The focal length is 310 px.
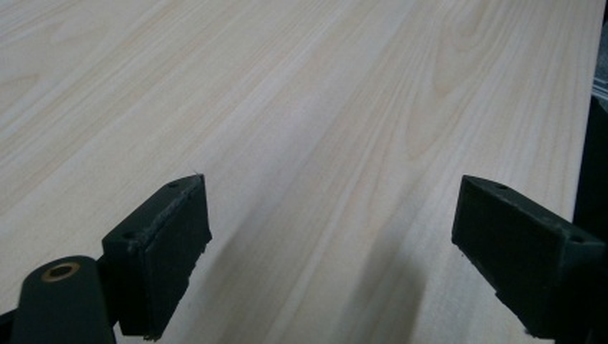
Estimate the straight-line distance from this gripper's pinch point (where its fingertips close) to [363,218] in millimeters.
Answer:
20

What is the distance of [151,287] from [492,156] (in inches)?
5.61

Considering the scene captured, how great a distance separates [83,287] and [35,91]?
136mm

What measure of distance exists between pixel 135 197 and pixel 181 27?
100 mm

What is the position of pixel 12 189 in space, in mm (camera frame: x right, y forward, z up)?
(-113, 120, -7)

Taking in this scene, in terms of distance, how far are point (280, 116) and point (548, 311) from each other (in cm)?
11.4

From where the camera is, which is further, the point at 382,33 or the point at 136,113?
the point at 382,33

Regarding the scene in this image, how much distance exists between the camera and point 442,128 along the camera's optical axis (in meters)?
0.146

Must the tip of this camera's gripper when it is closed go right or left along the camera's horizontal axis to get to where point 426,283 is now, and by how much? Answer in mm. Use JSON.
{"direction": "right", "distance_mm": 35}

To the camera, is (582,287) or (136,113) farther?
(136,113)

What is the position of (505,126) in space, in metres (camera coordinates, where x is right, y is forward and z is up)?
(0.097, 0.148, 0.022)

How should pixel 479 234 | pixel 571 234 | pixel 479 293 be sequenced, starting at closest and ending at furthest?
pixel 571 234, pixel 479 234, pixel 479 293

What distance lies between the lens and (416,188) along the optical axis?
13.0 centimetres

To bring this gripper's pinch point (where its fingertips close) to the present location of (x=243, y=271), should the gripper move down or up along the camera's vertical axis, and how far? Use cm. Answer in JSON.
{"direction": "down", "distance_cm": 2.8}

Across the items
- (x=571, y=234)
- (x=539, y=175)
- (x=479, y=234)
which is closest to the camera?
(x=571, y=234)

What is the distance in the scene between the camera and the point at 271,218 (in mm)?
121

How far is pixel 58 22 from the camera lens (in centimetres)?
16.4

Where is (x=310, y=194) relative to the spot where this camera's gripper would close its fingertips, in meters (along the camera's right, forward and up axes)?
(-0.007, 0.013, -0.001)

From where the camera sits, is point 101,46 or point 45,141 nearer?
point 45,141

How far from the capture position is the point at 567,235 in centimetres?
6.2

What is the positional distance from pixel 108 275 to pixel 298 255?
66 millimetres

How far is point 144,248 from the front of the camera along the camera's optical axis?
61 millimetres

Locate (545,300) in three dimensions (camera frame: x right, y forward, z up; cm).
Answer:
(5.1, 6.5, -2.7)

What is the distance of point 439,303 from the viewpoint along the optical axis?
10.9 cm

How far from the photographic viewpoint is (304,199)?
0.125 meters

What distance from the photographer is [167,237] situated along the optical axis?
69 mm

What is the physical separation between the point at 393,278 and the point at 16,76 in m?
0.191
